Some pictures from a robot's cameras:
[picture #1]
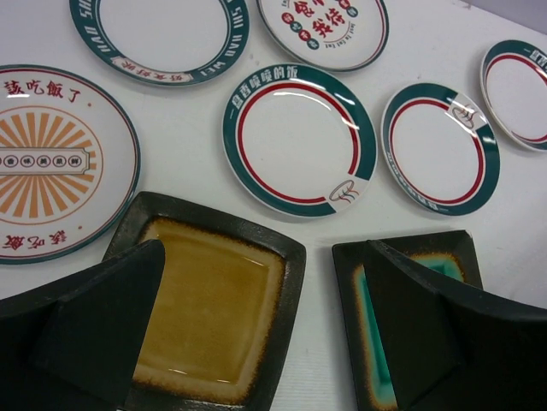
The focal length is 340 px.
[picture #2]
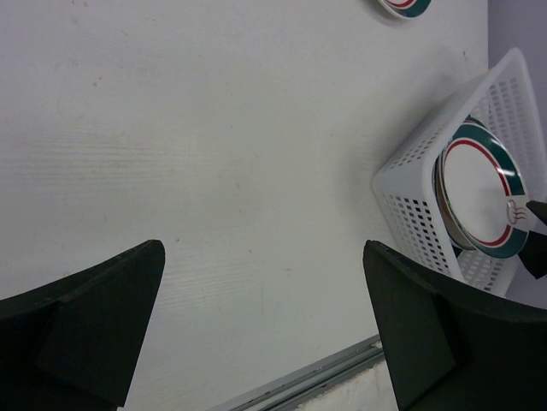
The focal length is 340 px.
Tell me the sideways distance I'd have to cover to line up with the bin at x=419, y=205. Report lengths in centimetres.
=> right: 16.4
